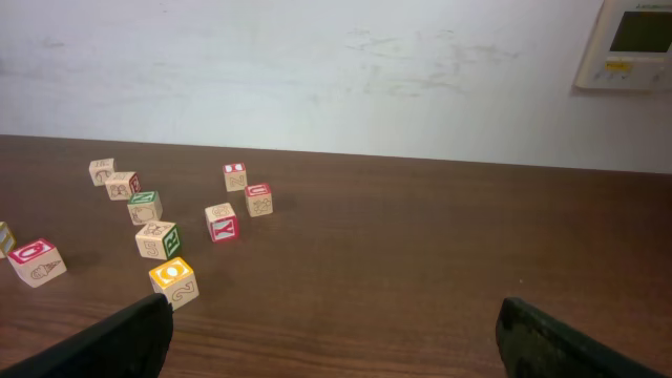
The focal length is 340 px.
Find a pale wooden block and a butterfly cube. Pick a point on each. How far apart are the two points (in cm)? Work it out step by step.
Pale wooden block: at (171, 276), depth ~ 30.3 cm
Butterfly cube: at (158, 237), depth ~ 35.2 cm
Offset in the image plane ~ 4.6 cm
Depth offset = 35.2 - 30.3 = 4.9 cm
Distance = sqrt(offset in the image plane**2 + depth offset**2) = sqrt(4.6**2 + 4.9**2) = 6.7 cm
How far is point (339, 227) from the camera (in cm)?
43.0
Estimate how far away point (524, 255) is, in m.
0.389
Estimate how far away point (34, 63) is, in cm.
60.3
